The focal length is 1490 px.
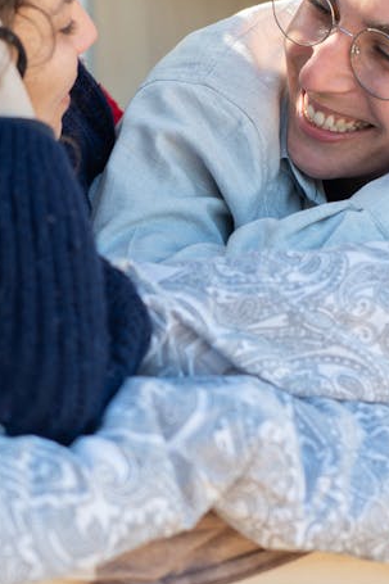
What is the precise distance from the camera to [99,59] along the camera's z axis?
2.03 meters

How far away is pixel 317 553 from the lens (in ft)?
2.26

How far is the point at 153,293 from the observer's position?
75cm

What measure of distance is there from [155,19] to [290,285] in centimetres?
138

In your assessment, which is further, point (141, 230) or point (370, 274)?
point (141, 230)

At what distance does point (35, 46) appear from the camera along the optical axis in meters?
0.82

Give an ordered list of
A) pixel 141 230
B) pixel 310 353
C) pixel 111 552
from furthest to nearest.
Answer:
pixel 141 230, pixel 310 353, pixel 111 552

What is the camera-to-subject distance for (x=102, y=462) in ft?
2.03

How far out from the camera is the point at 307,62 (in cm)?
104

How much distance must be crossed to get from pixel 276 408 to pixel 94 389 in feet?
0.26

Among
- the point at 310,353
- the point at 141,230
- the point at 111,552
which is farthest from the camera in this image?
the point at 141,230

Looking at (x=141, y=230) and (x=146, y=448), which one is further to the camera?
(x=141, y=230)

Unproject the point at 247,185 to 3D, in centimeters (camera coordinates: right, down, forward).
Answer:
(4, -7, 100)

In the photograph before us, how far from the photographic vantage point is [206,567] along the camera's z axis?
66 centimetres

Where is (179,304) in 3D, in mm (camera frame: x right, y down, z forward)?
(-8, 6, 745)

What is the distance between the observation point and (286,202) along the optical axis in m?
1.05

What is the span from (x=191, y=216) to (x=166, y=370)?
228 millimetres

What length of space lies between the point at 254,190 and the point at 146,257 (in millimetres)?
127

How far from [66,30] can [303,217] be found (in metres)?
0.18

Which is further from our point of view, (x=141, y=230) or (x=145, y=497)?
(x=141, y=230)

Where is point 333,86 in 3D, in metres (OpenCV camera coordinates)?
(0.09, -0.14, 1.02)

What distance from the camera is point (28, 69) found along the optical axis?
2.67 ft

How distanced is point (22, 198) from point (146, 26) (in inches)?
55.9
